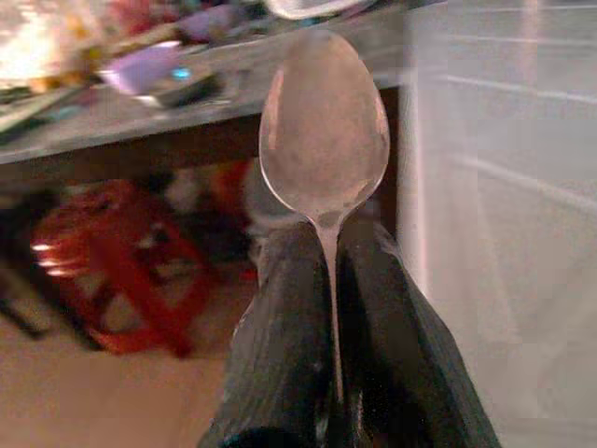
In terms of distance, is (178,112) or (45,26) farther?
(45,26)

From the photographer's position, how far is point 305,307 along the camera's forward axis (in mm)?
63

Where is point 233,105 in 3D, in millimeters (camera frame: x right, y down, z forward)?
(-84, -151, 514)

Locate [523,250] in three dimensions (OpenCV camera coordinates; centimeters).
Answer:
(11.3, 1.7, 18.4)

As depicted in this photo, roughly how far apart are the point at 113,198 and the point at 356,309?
1015 millimetres

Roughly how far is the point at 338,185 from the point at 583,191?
175 millimetres

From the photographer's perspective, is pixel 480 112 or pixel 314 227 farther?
pixel 480 112

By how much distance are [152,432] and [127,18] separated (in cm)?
102.8

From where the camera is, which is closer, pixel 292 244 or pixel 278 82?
pixel 292 244

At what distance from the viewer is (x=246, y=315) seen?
0.068 meters

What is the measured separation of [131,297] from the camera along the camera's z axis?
3.107 feet

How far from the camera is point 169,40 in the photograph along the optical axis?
91.7 centimetres

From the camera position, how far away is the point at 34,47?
92.5 cm

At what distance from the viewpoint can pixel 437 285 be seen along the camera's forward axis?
18.1cm

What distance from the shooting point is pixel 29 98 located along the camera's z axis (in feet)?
3.110

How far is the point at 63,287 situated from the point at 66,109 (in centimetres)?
49.3

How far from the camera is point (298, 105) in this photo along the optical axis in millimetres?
119

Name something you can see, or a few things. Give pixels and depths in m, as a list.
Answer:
- metal spoon (325, 131): 0.115 m
